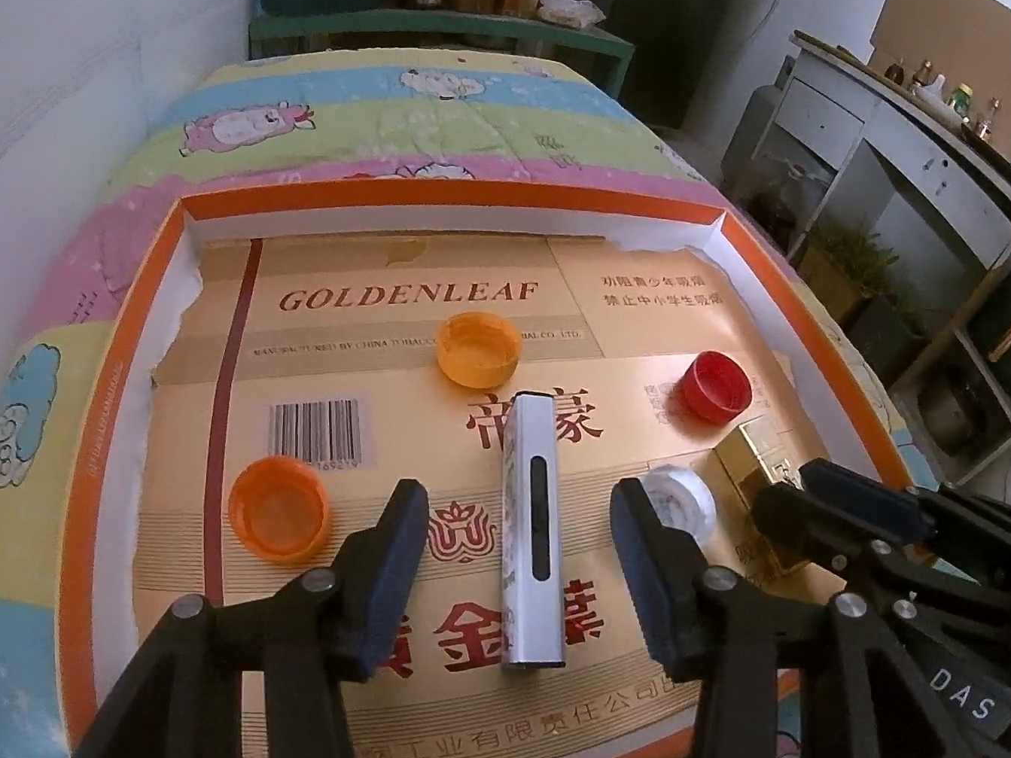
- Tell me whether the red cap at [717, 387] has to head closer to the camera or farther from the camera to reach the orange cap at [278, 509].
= closer
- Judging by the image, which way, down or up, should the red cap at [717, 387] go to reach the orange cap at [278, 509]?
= down
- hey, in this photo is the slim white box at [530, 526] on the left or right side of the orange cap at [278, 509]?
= right
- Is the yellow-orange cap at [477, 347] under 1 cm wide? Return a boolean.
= False
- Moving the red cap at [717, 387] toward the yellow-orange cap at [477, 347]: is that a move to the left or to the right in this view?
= left
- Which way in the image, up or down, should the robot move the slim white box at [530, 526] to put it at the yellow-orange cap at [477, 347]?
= up
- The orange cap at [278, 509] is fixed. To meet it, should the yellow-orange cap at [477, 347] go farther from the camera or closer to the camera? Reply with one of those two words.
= closer
